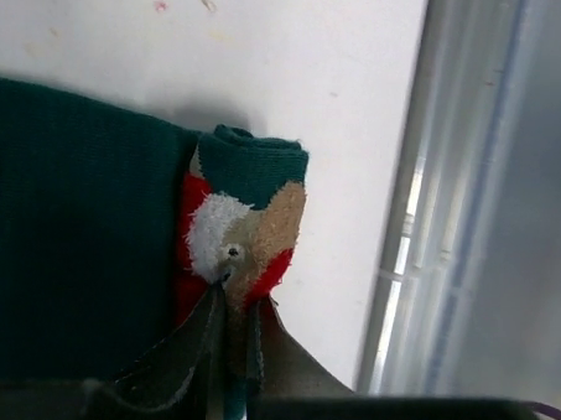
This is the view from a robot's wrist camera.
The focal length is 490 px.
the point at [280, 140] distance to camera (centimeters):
13.7
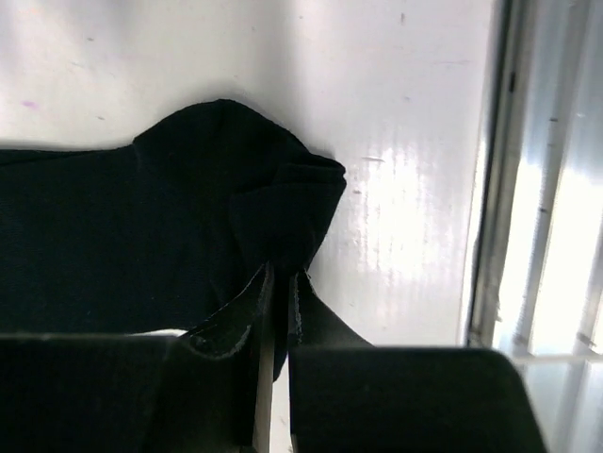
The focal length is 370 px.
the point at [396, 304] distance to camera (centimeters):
17.2
